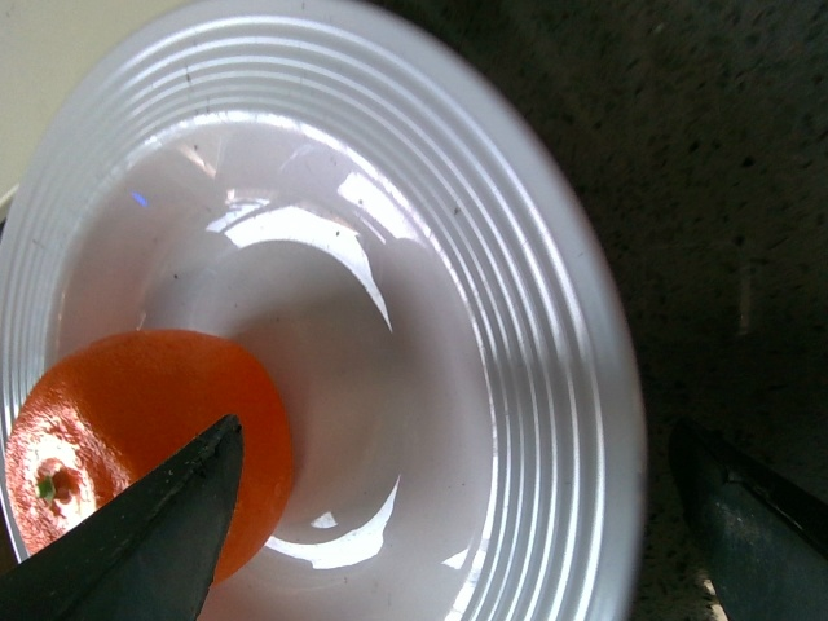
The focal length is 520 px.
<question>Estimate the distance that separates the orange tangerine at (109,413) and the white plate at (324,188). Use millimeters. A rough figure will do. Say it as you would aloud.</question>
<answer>Seventy-four millimetres.</answer>
